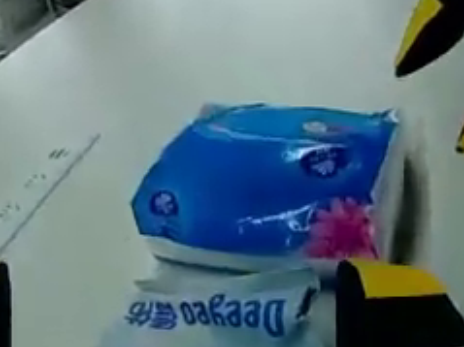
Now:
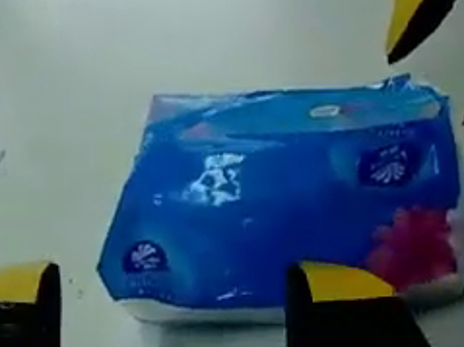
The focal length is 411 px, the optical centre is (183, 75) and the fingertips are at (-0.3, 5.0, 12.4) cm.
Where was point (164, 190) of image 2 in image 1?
[184, 161]
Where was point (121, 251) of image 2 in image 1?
[149, 195]
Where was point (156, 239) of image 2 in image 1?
[173, 191]
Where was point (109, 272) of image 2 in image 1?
[139, 209]
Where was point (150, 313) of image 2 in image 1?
[164, 250]
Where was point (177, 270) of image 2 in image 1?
[184, 217]
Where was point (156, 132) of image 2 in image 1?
[197, 124]
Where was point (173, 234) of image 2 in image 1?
[185, 192]
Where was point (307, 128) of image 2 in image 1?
[295, 136]
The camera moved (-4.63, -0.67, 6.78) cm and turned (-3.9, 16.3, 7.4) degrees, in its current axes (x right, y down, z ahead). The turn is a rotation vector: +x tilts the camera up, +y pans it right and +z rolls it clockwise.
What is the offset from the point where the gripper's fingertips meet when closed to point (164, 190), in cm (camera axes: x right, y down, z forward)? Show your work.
Same point in image 1: (184, 161)
Lens distortion: small
Corrected for the turn = (184, 161) rotated by (3.9, -16.3, -7.4) degrees = (75, 142)
Disparity in x = 75 - 164 = -89 px
Pixels from centre = 75 - 183 = -108 px
Depth = (focal length * move right - pixels from centre * move ahead) / disparity = (411 * (-4.63) - (-108) * 6.78) / (-89) = (-1902.93 - (-732.24)) / (-89) = -1170.69 / (-89) = 13.2 cm
Right of the camera = (x - centre x) * depth / focal length = (164 - 183) * 13.2 / 411 = -0.6 cm
Down from the camera = (y - centre y) * depth / focal length = (190 - 75) * 13.2 / 411 = 3.7 cm
Offset = (right, down, depth) - fingertips = (-0.6, 3.7, 13.2) - (-0.3, 5.0, 12.4) = (-0.3, -1.3, 0.8) cm
Would the fingertips close on that exact spot? maybe
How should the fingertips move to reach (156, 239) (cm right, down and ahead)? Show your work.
Same point in image 1: (173, 191)
Lens distortion: significant, but it mostly cancels in the depth
Corrected for the turn = (173, 191) rotated by (3.9, -16.3, -7.4) degrees = (67, 174)
Disparity in x = 67 - 156 = -89 px
Pixels from centre = 67 - 183 = -116 px
Depth = (focal length * move right - pixels from centre * move ahead) / disparity = (411 * (-4.63) - (-116) * 6.78) / (-89) = (-1902.93 - (-786.48)) / (-89) = -1116.45 / (-89) = 12.5 cm
Right of the camera: about -0.9 cm
Down from the camera: about 5.3 cm
Offset = (right, down, depth) - fingertips = (-0.9, 5.3, 12.5) - (-0.3, 5.0, 12.4) = (-0.6, 0.3, 0.1) cm
Would the fingertips close on that exact spot? yes
